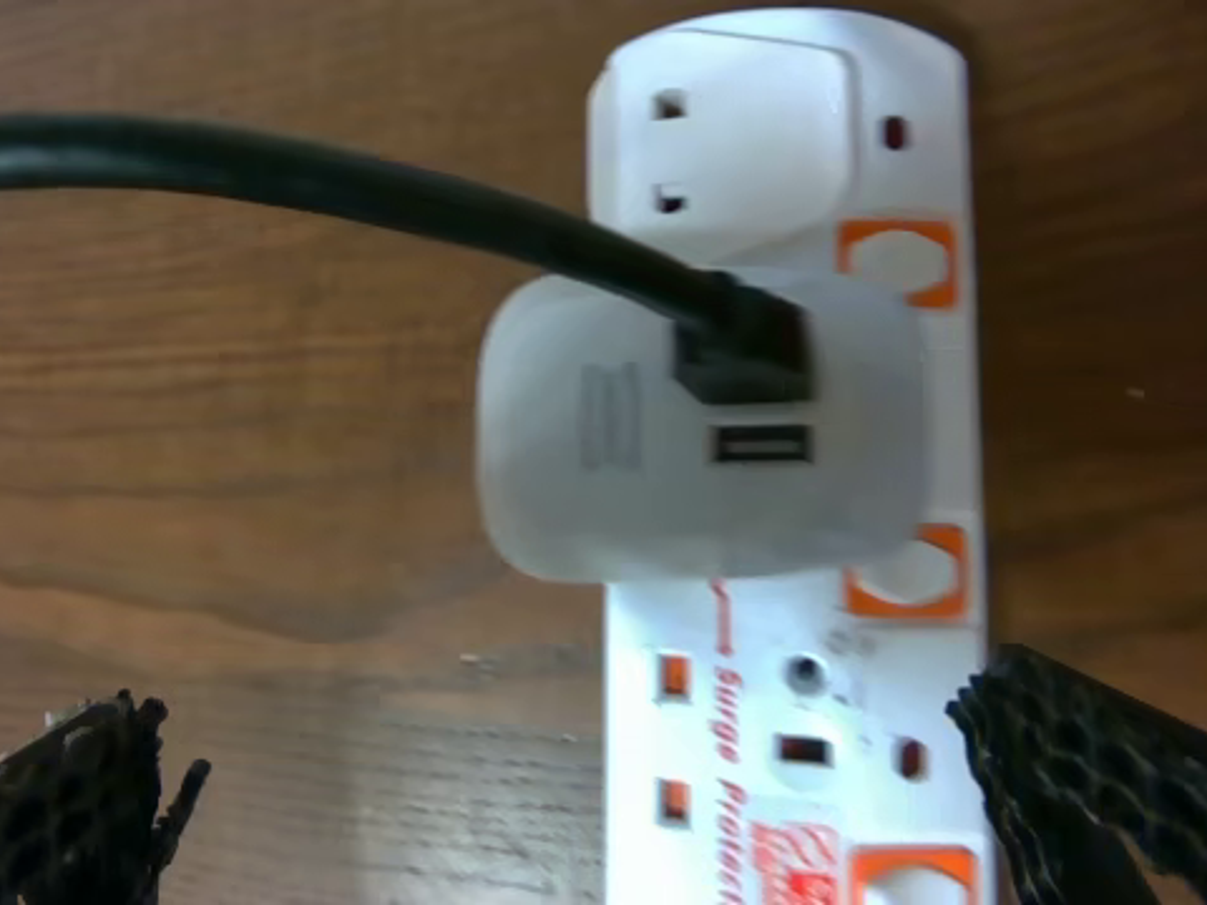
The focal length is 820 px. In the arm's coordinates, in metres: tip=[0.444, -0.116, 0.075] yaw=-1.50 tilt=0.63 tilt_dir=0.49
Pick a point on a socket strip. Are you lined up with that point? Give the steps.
Socket strip: at (795, 800)
Spot straight below the gripper: (625, 681)
Error right in the image: about 0.029 m
Error up in the image: about -0.019 m
Image right, in the arm's axes = (cos(yaw), sin(yaw)) = (cos(-1.50), sin(-1.50)) = (0.071, -0.997)
Image up, in the arm's axes = (-sin(yaw), cos(yaw)) = (0.997, 0.071)
Move = error right * image right + error up * image up = 0.029 * (0.071, -0.997) + (-0.019) * (0.997, 0.071) = (-0.017, -0.030) m
New position = tip + move = (0.444, -0.116) + (-0.017, -0.030) = (0.427, -0.146) m
Length of the move = sqrt((-0.017)^2 + (-0.030)^2) = 0.034 m
Lined up (within 0.02 m)? 0.034 >= 0.02, so no
